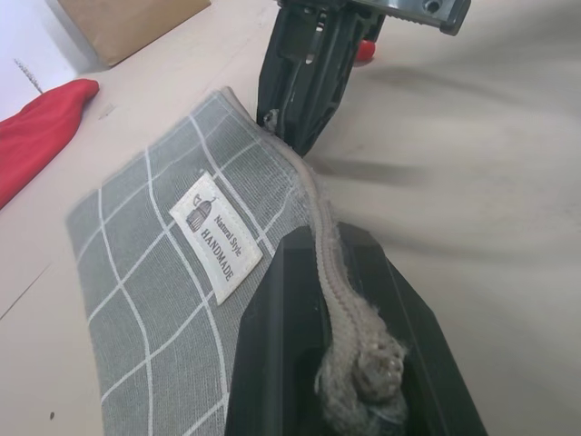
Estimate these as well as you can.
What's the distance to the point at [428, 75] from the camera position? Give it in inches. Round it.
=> Roughly 8 in.
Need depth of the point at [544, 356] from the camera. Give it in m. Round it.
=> Roughly 0.10 m.
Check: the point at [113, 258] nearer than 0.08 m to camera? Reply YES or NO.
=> NO.
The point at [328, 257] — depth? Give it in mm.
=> Roughly 71 mm.
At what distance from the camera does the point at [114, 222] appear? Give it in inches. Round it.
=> Roughly 7 in.
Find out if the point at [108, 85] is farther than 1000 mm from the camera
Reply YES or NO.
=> NO.
